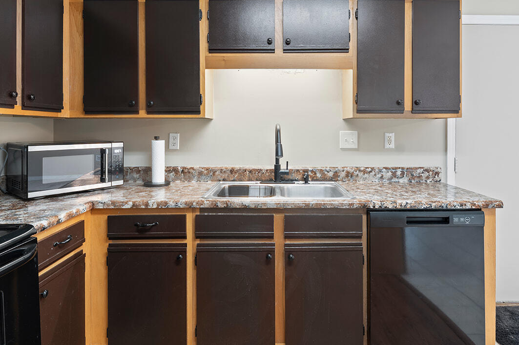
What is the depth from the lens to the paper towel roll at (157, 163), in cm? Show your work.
Edge pixels: (158, 136), (158, 184)
Actual span across the view ≈ 30.8 cm
Span in the image = 184 − 136 = 48 px
Focal length ≈ 300 px
Depth = focal length × actual span / span in the image = 300 × 30.8 / 48 = 192.5 cm
